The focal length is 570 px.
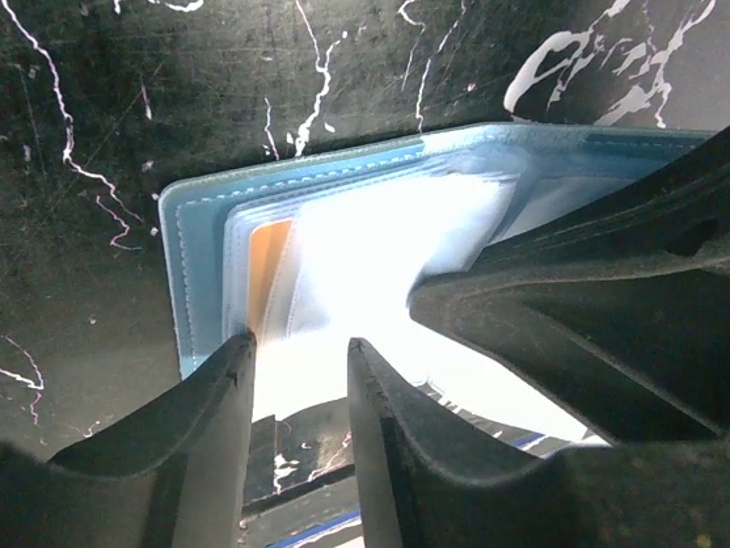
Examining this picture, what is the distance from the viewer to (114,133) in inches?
3.66

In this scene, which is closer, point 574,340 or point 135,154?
point 135,154

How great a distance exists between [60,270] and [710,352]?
13.5 centimetres

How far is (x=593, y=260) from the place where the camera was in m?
0.122

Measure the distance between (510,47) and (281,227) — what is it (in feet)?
0.201

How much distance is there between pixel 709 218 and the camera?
105mm

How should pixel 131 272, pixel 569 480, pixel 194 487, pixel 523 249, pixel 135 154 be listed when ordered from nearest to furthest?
pixel 569 480
pixel 194 487
pixel 135 154
pixel 131 272
pixel 523 249

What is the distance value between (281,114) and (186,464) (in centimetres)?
6.8

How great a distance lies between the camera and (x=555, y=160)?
140mm

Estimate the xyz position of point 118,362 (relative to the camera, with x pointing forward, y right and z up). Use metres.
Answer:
(0.139, -0.063, -0.023)

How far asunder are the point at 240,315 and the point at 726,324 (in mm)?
106

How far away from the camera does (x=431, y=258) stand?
0.505 feet

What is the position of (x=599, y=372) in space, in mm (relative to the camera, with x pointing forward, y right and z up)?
(145, 57, -24)

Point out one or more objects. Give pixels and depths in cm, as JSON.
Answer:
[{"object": "orange-tan credit card", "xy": [268, 273], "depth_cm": 13.3}]

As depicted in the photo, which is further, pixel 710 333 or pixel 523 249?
pixel 523 249

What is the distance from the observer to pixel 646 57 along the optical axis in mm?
145

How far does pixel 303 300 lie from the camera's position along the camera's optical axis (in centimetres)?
14.5

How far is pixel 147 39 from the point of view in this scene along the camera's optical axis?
0.277 ft
